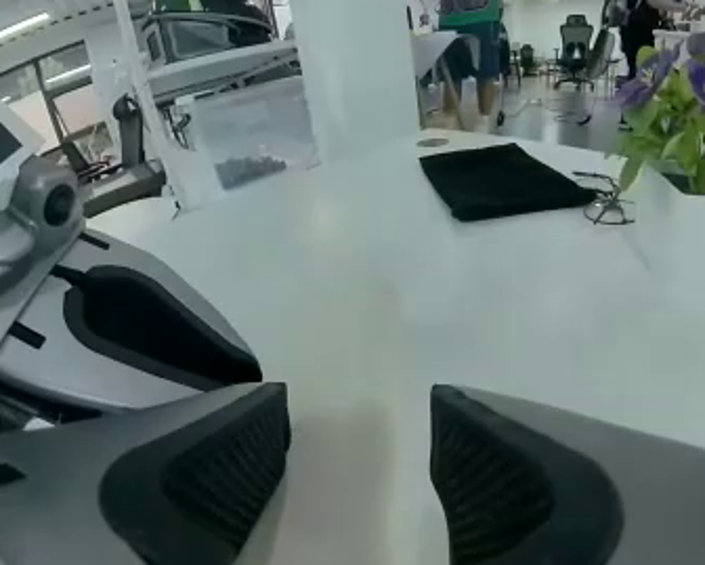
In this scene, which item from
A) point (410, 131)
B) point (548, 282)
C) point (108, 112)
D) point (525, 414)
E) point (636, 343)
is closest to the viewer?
point (525, 414)

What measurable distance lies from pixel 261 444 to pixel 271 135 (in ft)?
3.503

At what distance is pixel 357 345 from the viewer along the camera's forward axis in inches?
7.41

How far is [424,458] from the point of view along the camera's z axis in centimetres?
12.9

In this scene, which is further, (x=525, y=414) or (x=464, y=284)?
(x=464, y=284)

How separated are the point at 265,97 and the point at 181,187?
398 millimetres

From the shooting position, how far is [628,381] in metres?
0.130

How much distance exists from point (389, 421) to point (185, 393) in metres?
0.089

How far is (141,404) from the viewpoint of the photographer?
9.7cm

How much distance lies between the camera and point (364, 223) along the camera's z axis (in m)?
0.313

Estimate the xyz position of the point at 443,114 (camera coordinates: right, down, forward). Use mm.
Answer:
(558, -1002, 1704)

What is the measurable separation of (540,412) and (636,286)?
0.584 ft

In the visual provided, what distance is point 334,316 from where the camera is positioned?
212 mm

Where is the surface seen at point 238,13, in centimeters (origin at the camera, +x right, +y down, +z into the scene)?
(-34.5, -78.2, 70.6)

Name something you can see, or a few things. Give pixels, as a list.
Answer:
- cream glasses case [330,549]

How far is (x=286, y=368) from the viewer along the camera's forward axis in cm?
18.3

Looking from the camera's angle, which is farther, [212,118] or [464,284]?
[212,118]

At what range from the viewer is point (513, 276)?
0.689 ft
